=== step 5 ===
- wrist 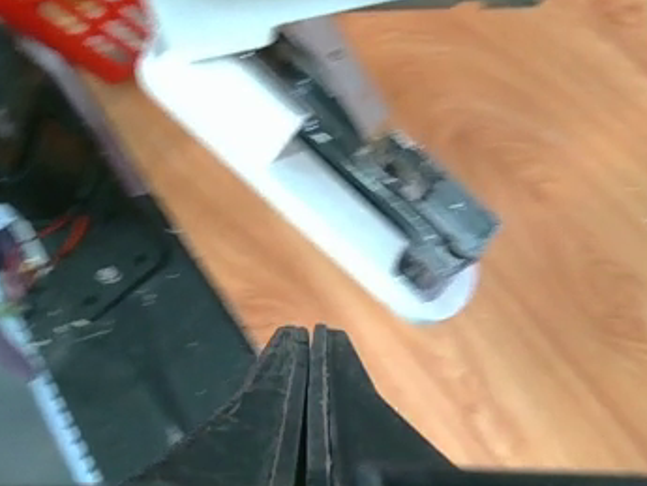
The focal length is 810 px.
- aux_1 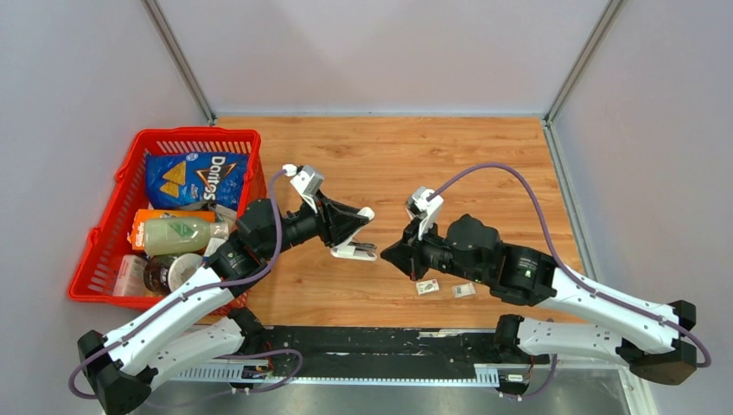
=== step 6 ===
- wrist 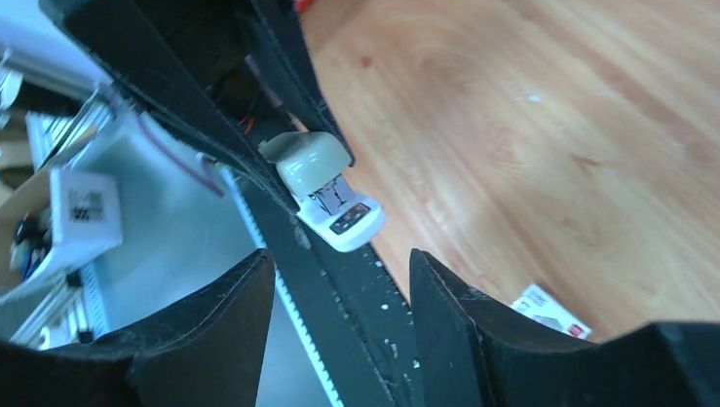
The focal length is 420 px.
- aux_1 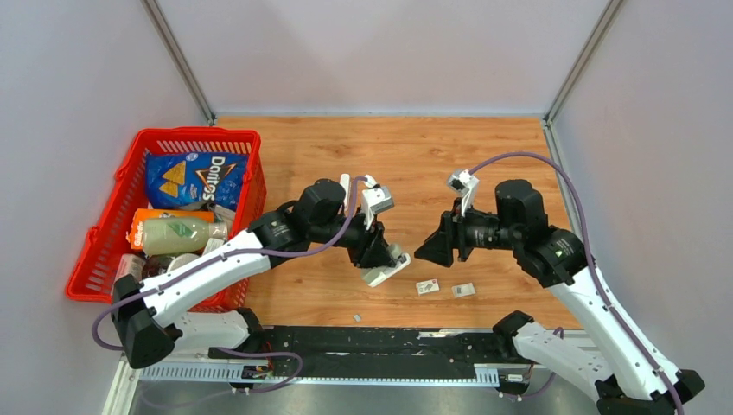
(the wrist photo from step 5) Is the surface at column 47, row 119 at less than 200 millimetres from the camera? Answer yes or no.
no
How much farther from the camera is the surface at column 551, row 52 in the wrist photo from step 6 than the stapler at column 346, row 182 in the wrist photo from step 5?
189 millimetres
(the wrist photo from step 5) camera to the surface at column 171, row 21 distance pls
179 millimetres
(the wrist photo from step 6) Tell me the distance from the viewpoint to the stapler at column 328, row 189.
176 millimetres
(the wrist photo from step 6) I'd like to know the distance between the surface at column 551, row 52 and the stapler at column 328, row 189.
312 millimetres
